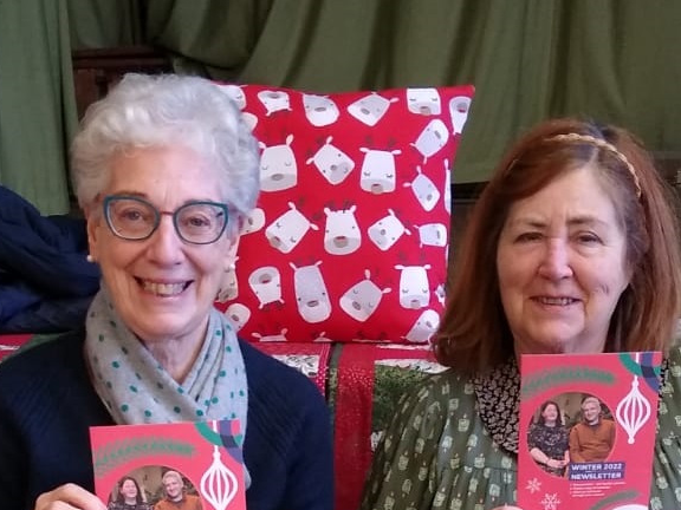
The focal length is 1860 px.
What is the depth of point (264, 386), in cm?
208.8
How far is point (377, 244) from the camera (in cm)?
290.0
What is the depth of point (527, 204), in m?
2.090
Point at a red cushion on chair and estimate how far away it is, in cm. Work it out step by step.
Pixel: (348, 215)
Edges: (307, 339), (388, 90)
Apparent size = sqrt((388 - 307)^2 + (339 - 90)^2) = 262 px
Physical size: about 41.1 cm
Distance = focal length * physical size / apparent size = 1860 * 41.1 / 262 = 291.8 cm
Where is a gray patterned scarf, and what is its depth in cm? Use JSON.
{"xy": [164, 403], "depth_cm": 200.9}
